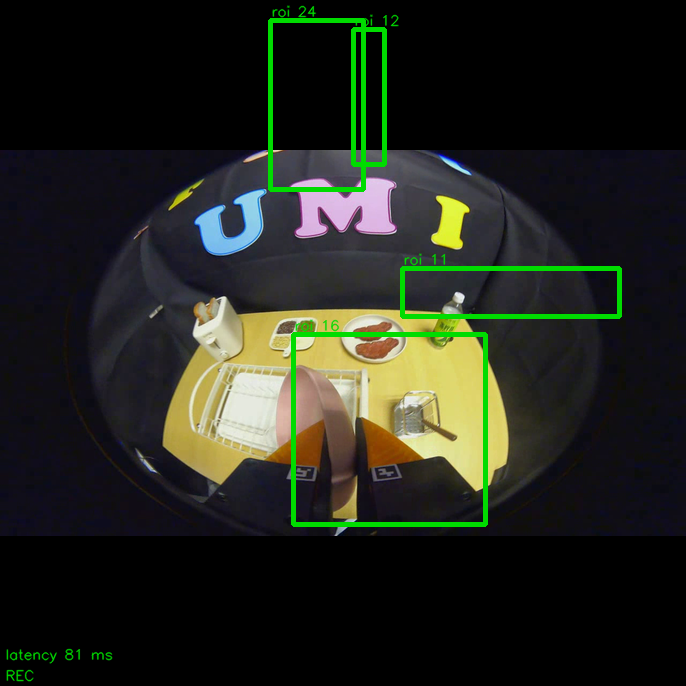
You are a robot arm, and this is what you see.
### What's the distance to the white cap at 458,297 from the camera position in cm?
37.0 centimetres.

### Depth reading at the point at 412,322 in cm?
59.8 centimetres.

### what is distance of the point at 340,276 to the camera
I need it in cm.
61.8 centimetres.

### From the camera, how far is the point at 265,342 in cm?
56.2 centimetres.

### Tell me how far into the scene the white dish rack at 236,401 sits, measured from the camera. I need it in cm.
39.8 centimetres.

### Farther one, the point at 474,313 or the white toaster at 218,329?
The point at 474,313.

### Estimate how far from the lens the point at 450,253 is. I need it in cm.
51.4 centimetres.

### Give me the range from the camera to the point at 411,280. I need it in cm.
63.5 centimetres.

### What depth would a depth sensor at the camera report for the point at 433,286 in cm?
65.8 centimetres.

